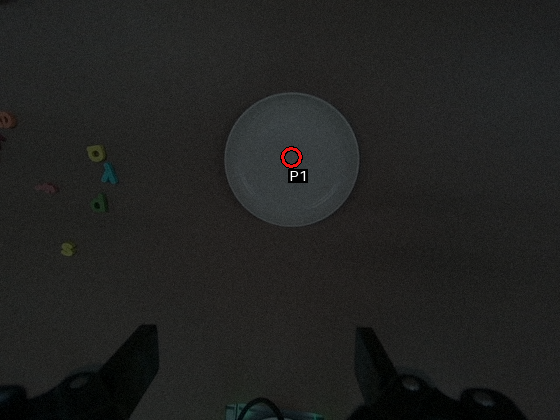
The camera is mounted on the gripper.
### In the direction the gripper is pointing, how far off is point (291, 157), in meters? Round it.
0.37

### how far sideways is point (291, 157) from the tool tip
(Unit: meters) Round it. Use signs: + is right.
+0.03

